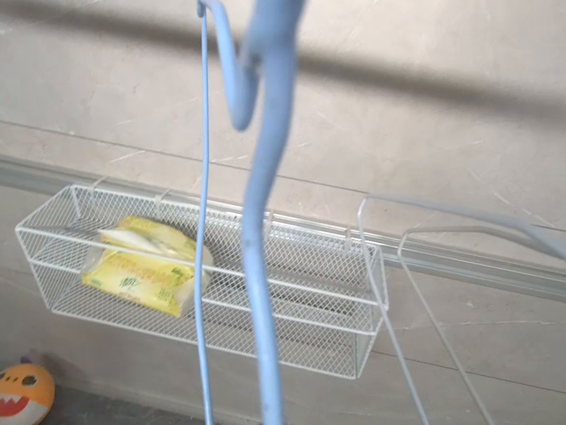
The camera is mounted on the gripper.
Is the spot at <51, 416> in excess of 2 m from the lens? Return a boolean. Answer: false
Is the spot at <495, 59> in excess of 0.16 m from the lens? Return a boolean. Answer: true
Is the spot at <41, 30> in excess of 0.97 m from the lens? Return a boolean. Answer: false
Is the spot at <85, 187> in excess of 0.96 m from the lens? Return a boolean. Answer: false
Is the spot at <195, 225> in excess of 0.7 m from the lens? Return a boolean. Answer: false
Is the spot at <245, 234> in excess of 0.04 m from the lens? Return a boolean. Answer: true
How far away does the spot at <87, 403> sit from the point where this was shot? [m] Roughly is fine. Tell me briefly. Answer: The camera depth at the spot at <87, 403> is 0.64 m.
